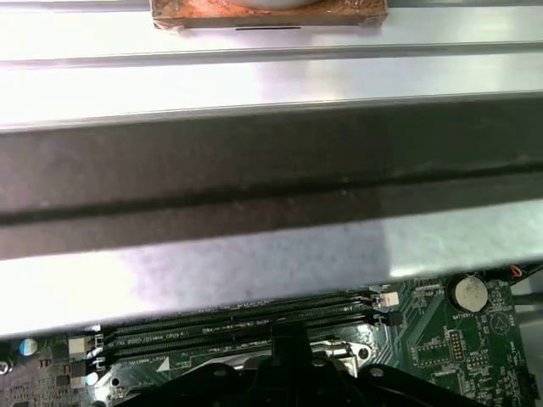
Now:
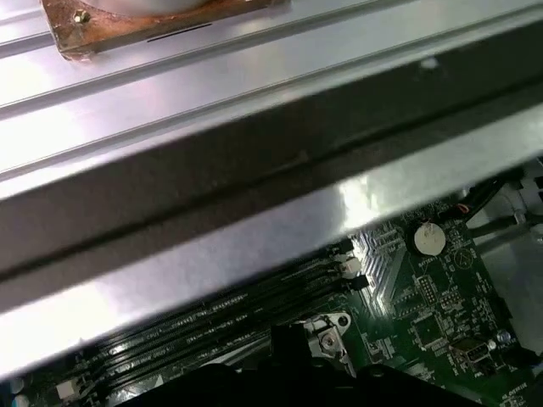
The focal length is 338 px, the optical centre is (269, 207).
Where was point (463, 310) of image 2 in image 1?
[489, 377]
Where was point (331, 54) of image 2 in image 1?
[409, 85]
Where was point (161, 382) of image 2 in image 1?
[167, 366]
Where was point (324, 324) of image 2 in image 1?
[344, 351]
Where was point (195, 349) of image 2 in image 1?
[208, 342]
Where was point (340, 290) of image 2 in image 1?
[370, 321]
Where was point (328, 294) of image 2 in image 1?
[356, 322]
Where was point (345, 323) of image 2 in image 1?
[365, 356]
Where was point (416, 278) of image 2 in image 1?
[447, 330]
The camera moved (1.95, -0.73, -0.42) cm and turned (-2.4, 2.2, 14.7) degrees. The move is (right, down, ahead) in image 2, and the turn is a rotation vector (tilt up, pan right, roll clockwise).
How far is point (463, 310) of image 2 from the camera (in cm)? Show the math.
In image 1: (489, 377)
Lens distortion: small
Corrected for the turn = (489, 377) rotated by (2.4, -2.2, -14.7) degrees = (500, 299)
Shift in x = 500 - 463 = 37 px
Pixels from centre = 500 - 269 = 231 px
Depth = (focal length * move right - pixels from centre * move ahead) / shift = (338 * 1.95 - 231 * (-0.42)) / 37 = (659.1 - (-97.02)) / 37 = 756.12 / 37 = 20.4 cm
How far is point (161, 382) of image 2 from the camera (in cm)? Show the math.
In image 1: (167, 366)
Lens distortion: small
Corrected for the turn = (167, 366) rotated by (2.4, -2.2, -14.7) degrees = (197, 373)
Shift in x = 197 - 161 = 36 px
Pixels from centre = 197 - 269 = -72 px
Depth = (focal length * move right - pixels from centre * move ahead) / shift = (338 * 1.95 - (-72) * (-0.42)) / 36 = (659.1 - 30.24) / 36 = 628.86 / 36 = 17.5 cm
